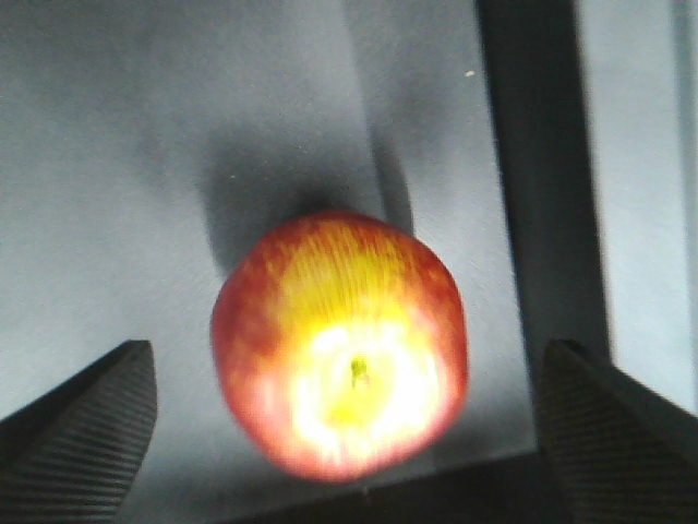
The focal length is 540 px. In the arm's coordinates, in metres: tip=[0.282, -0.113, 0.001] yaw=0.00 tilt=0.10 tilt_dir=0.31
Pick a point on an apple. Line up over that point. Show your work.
Apple: pixel (338, 322)
Going straight down, the gripper lands at: (344, 341)
Error right in the image: about -0.001 m
Error up in the image: about 0.005 m
Image right, in the arm's axes = (cos(yaw), sin(yaw)) = (cos(0.00), sin(0.00)) = (1.000, 0.000)
Image up, in the arm's axes = (-sin(yaw), cos(yaw)) = (0.000, 1.000)
Move = error right * image right + error up * image up = -0.001 * (1.000, 0.000) + 0.005 * (0.000, 1.000) = (-0.001, 0.005) m
Goal = tip + move = (0.282, -0.113) + (-0.001, 0.005) = (0.281, -0.108) m
Distance to move = sqrt((-0.001)^2 + 0.005^2) = 0.005 m
Already lined up (within 0.02 m)? 0.005 < 0.02, so yes
